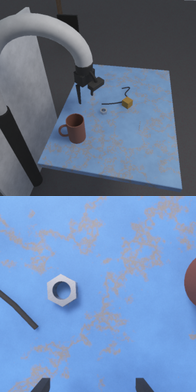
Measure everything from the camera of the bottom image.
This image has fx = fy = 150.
Is the nut located at column 54, row 286 positioned less than 0.05 m from the arm's fingertips? Return JSON.
=> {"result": false}
